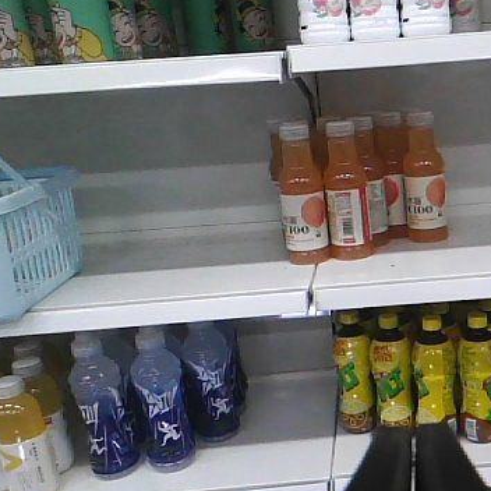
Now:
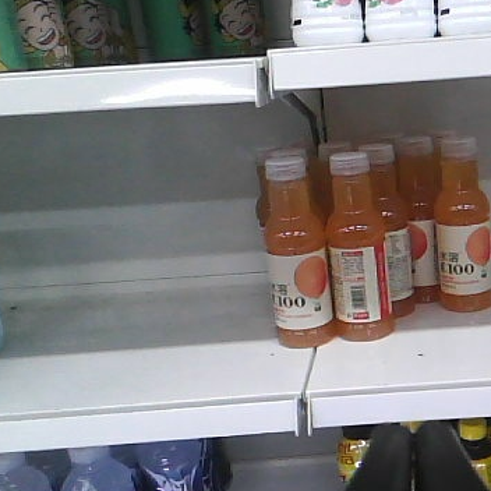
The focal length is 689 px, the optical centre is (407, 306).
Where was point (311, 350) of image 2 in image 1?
[314, 266]
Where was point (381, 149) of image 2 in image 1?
[363, 120]
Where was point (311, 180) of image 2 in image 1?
[312, 143]
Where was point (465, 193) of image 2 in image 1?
[425, 152]
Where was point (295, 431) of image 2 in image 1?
[304, 315]
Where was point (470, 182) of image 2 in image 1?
[429, 144]
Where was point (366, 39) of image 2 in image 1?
[351, 39]
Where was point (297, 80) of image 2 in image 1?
[308, 66]
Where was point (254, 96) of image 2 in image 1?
[278, 77]
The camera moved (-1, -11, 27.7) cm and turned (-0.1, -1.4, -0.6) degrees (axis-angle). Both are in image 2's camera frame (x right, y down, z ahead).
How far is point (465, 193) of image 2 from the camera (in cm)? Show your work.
Match in image 1: (425, 152)
Lens distortion: small
Corrected for the turn = (425, 152) rotated by (0.1, 1.4, 0.6) degrees = (443, 151)
Shift in y = 151 − 193 = -42 px
Pixels from centre = 151 − 306 = -155 px
Depth = (focal length × move down − pixels from centre × move ahead) ÷ shift = (689 × (-11) − (-155) × 27.7) ÷ (-42) = (-7579 − (-4293.5)) ÷ (-42) = -3285.5 ÷ (-42) = 78.2 cm
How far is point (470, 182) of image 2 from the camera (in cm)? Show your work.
Match in image 1: (429, 144)
Lens distortion: small
Corrected for the turn = (429, 144) rotated by (0.1, 1.4, 0.6) degrees = (448, 143)
Shift in y = 143 − 182 = -39 px
Pixels from centre = 143 − 306 = -163 px
Depth = (focal length × move down − pixels from centre × move ahead) ÷ shift = (689 × (-11) − (-163) × 27.7) ÷ (-39) = (-7579 − (-4515.1)) ÷ (-39) = -3063.9 ÷ (-39) = 78.6 cm
